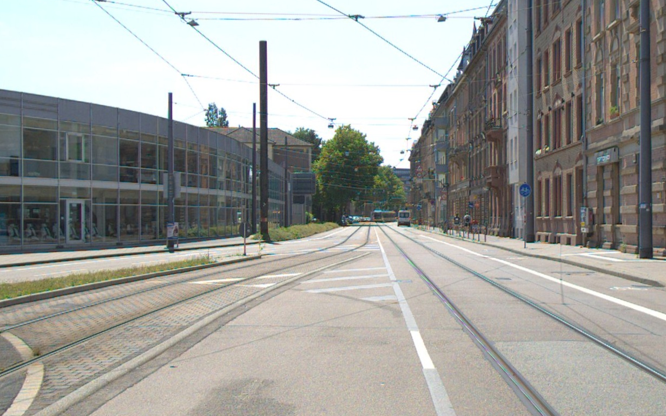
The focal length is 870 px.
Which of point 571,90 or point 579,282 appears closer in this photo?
point 579,282

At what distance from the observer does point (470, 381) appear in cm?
821

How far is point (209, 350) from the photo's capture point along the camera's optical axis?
33.8ft

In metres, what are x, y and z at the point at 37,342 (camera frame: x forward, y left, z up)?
(11.12, 3.63, -1.57)

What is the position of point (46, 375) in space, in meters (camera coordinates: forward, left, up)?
(8.74, 2.77, -1.55)

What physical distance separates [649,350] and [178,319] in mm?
6894

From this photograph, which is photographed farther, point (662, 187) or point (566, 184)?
point (566, 184)

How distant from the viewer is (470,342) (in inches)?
418

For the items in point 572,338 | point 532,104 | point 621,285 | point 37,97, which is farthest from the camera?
point 532,104

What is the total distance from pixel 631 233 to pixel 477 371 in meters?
24.1

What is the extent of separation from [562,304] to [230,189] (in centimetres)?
5284

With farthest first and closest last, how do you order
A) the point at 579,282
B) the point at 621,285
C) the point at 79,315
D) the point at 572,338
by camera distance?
1. the point at 579,282
2. the point at 621,285
3. the point at 79,315
4. the point at 572,338

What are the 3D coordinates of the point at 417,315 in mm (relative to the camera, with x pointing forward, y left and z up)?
(13561, -1317, -1599)

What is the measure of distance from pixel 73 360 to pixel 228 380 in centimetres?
213

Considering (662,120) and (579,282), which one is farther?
(662,120)

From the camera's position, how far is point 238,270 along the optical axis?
25.4 metres

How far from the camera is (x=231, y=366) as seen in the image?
29.9 ft

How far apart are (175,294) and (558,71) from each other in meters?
31.0

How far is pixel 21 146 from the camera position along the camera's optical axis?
4287cm

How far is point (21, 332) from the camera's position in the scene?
12170mm

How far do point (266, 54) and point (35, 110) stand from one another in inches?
749

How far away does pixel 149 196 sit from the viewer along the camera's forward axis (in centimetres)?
5412

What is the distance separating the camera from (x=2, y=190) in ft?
143
